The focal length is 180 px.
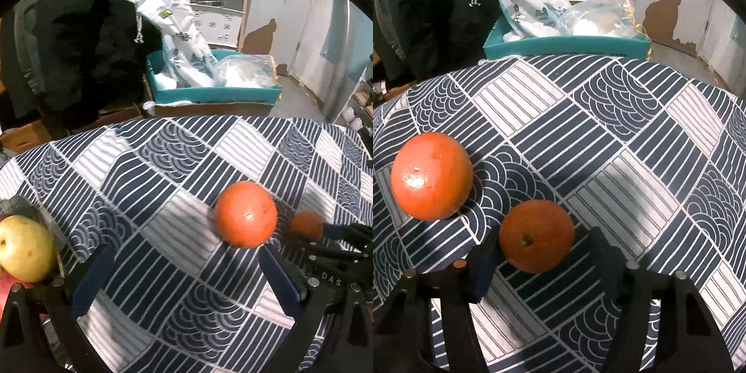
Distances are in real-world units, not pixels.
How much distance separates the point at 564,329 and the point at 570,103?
192 millimetres

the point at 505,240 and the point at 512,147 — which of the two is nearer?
the point at 505,240

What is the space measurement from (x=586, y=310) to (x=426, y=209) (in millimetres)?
131

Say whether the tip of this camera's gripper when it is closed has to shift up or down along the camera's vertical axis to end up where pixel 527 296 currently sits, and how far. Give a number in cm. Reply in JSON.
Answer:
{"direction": "down", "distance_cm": 4.3}

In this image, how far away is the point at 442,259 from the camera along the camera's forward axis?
0.376ft

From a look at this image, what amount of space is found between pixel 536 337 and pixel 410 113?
0.282 meters

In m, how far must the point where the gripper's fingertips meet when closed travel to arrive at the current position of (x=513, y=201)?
0.036

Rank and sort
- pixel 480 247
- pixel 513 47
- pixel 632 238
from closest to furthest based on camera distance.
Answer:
pixel 480 247, pixel 632 238, pixel 513 47

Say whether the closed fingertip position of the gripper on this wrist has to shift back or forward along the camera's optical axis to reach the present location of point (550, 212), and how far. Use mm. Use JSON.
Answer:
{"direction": "back", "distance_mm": 30}

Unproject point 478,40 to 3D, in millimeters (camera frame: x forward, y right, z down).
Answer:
(353, -231, -444)

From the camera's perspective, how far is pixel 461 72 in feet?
0.547

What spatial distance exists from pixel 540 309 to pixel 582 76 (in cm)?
21.0

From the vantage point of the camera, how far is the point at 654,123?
0.150 metres

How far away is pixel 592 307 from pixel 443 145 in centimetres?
15.4

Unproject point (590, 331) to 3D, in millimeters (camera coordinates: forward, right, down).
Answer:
(95, 25, 105)

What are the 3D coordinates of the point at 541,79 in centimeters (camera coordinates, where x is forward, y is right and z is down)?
(15.7, -1.6, -11.0)

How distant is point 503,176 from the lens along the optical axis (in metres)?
0.141

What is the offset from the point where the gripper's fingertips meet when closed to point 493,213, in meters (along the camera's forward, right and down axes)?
(0.002, -0.041, -0.015)

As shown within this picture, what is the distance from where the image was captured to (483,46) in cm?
24.8

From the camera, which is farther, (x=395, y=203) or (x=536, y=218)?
(x=395, y=203)

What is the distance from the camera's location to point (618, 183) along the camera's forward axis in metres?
0.137

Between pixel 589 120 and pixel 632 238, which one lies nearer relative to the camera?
pixel 632 238

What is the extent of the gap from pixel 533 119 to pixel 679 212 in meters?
0.155

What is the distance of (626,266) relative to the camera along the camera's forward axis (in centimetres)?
7.8

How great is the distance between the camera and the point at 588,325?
9.8 cm

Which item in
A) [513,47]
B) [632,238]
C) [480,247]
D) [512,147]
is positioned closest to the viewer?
[480,247]

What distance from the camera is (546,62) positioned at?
0.156 m
